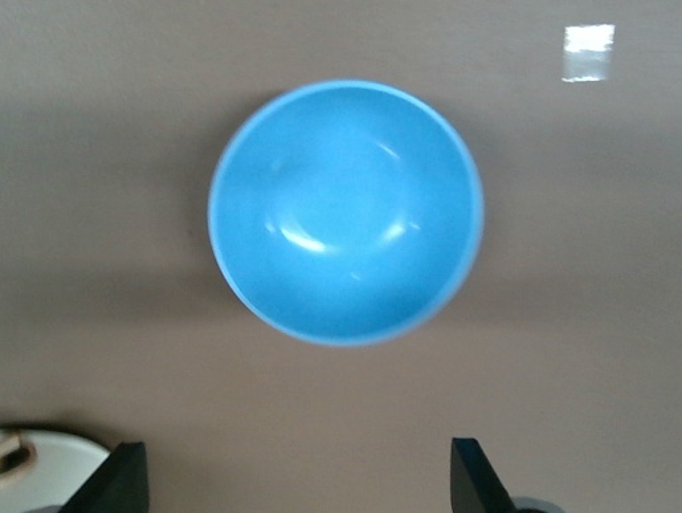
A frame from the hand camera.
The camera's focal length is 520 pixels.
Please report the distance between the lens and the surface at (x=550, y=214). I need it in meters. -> 0.322
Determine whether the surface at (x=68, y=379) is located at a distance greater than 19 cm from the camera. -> Yes.
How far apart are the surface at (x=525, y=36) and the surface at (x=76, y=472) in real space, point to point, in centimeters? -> 36.6
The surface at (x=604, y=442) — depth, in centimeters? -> 38.4
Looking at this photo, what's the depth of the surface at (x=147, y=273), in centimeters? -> 30.8
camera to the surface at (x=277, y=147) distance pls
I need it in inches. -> 10.4
